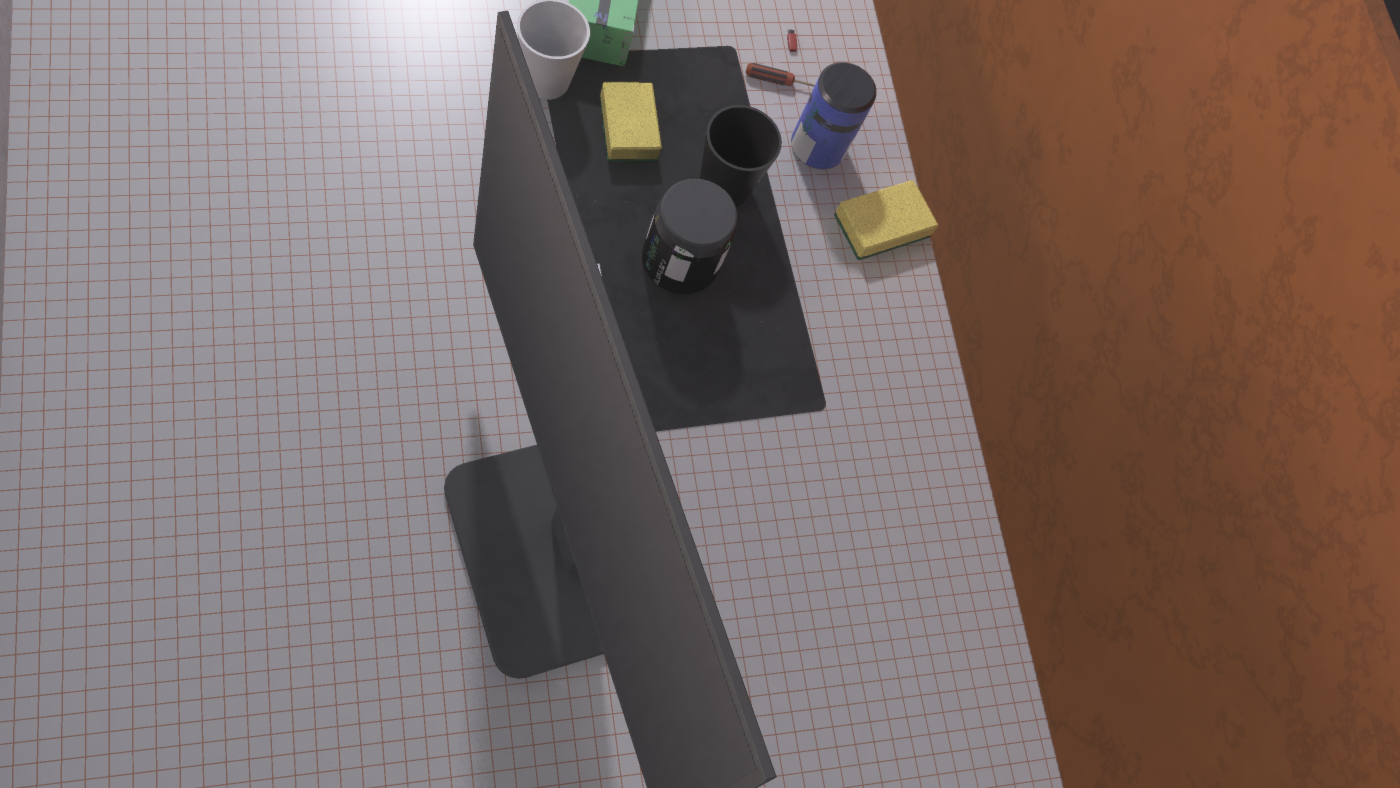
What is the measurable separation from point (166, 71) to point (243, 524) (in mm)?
516

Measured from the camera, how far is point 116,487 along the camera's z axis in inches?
51.11

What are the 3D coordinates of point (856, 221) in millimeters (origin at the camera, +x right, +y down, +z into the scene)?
(175, -192, 1545)

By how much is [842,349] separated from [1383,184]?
1.829 feet

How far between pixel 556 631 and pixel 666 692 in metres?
0.310

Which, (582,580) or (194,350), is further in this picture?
(194,350)

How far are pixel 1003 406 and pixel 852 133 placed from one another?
524mm

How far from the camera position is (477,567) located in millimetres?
1327

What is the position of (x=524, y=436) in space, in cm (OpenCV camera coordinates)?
(-17.7, 4.3, 139.9)

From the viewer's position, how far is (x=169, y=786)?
1208 millimetres

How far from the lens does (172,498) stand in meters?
1.305

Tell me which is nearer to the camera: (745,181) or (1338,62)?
(1338,62)

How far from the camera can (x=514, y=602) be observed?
52.02 inches

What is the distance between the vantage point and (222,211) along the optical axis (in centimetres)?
142.8

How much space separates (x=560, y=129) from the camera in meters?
1.546

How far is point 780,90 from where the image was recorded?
1629 millimetres

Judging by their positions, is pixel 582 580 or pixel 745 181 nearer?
pixel 582 580
